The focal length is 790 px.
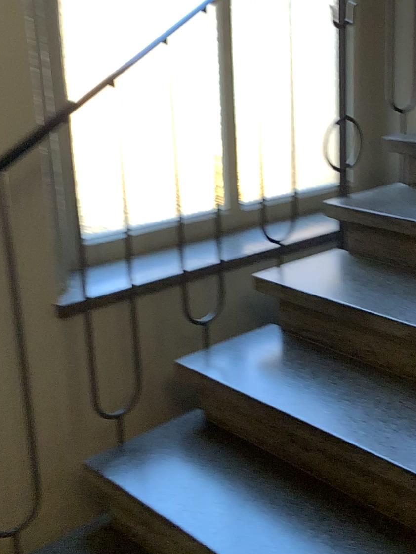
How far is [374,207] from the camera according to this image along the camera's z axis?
236cm

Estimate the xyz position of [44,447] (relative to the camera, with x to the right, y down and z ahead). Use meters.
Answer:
(-0.46, 0.48, 2.31)

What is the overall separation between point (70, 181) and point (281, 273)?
0.65 m

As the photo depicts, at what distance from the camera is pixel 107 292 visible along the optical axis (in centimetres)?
218

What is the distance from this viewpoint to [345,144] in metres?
2.93

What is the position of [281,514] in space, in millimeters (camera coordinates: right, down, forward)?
(165, 524, 1781)

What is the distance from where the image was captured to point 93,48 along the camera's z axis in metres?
2.38

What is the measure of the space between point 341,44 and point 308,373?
1.43 meters

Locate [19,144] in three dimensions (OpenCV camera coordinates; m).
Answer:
(-0.47, -0.33, 1.98)

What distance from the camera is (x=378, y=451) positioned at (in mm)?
1704

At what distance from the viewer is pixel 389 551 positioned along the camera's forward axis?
1.62m

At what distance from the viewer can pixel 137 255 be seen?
257cm

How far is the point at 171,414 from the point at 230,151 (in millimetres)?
925

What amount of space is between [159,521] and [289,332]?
29.1 inches

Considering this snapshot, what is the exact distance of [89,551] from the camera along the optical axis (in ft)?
6.32

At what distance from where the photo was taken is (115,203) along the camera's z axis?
2565mm
